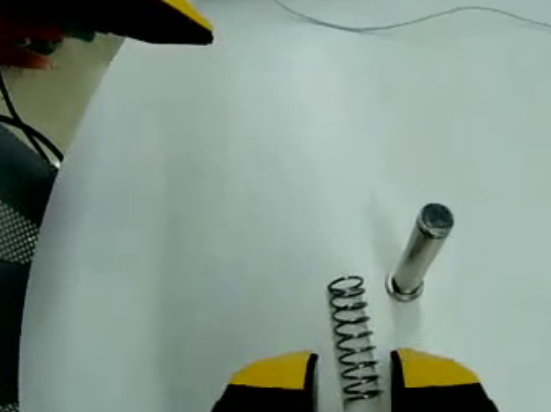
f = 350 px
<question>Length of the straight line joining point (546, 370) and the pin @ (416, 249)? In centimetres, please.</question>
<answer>9.2 centimetres</answer>
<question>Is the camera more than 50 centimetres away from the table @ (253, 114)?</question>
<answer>no</answer>
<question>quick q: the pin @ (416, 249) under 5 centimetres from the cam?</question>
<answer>no</answer>
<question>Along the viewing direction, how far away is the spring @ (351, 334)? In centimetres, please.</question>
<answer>13.4 centimetres</answer>
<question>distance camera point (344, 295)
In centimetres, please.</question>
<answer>14.3 centimetres</answer>
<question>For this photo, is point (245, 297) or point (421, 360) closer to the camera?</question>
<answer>point (421, 360)</answer>
